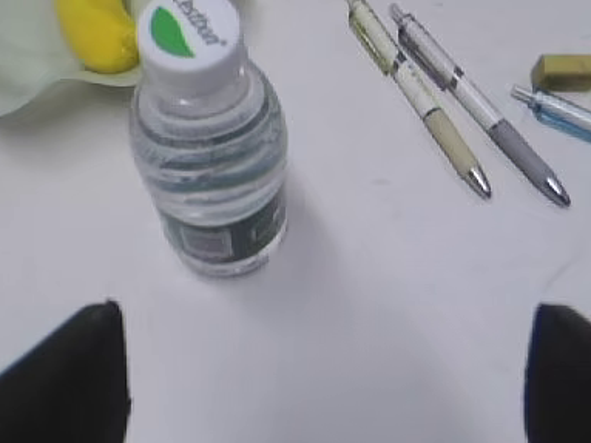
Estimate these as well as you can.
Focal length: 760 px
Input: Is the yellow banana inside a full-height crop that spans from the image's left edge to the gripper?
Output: yes
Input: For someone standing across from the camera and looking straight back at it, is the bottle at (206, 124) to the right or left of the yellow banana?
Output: left
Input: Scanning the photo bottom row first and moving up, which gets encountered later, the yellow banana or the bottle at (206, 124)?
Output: the yellow banana
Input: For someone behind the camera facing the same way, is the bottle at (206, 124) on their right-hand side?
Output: no
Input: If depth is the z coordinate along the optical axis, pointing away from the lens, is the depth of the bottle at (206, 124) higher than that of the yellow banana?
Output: no
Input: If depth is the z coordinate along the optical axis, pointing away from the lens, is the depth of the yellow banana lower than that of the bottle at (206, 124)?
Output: no
